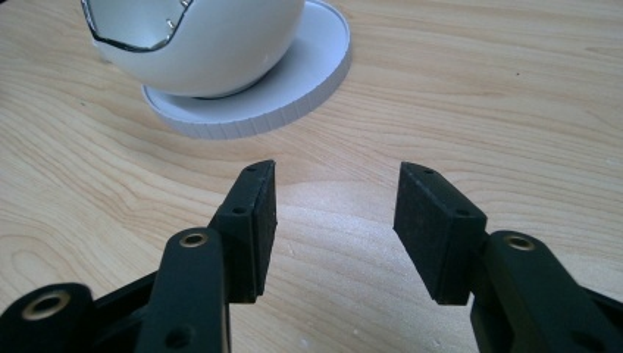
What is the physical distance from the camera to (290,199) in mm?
181

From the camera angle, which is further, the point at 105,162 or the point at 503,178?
the point at 105,162

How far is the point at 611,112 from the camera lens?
182 mm

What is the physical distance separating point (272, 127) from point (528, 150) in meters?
0.151

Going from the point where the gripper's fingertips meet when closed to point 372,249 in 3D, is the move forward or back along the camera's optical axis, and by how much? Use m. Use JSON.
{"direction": "forward", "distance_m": 0.044}

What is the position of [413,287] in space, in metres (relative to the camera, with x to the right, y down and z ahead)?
(0.046, 0.050, 0.143)

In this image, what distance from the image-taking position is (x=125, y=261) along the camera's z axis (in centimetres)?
17.4

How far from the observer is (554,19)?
238 millimetres

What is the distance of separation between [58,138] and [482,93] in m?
0.312

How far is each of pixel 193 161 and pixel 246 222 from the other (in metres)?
0.151

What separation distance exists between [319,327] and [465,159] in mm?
118

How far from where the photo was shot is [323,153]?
0.197 m

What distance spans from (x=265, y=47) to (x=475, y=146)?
0.132m

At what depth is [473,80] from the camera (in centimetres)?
21.4

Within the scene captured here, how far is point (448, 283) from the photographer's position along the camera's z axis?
0.077 m

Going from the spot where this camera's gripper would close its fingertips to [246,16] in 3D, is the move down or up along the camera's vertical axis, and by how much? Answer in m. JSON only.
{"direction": "up", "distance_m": 0.087}

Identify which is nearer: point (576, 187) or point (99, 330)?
point (99, 330)

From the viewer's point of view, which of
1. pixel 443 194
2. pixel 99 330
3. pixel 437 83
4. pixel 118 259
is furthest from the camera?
pixel 437 83

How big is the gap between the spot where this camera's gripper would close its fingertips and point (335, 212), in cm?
6.1

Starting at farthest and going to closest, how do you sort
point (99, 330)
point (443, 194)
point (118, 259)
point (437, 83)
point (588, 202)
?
point (437, 83), point (118, 259), point (588, 202), point (443, 194), point (99, 330)

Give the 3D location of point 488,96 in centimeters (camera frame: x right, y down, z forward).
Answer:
(11.3, -5.1, 20.3)

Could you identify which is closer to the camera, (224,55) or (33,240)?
(224,55)

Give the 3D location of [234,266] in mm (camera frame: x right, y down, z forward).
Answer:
(-19, 22, 77)

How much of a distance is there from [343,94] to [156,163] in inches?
5.35

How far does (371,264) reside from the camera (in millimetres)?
153

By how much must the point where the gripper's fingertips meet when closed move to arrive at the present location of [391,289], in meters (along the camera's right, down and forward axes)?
(0.028, 0.045, 0.032)

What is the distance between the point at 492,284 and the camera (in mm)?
66
